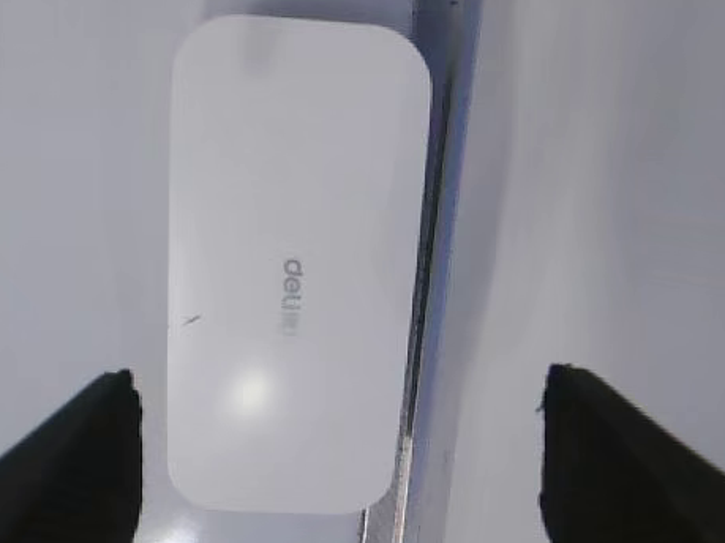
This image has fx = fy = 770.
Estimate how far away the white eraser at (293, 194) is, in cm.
21.4
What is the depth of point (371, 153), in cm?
20.1
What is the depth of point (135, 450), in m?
0.116
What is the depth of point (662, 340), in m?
0.243
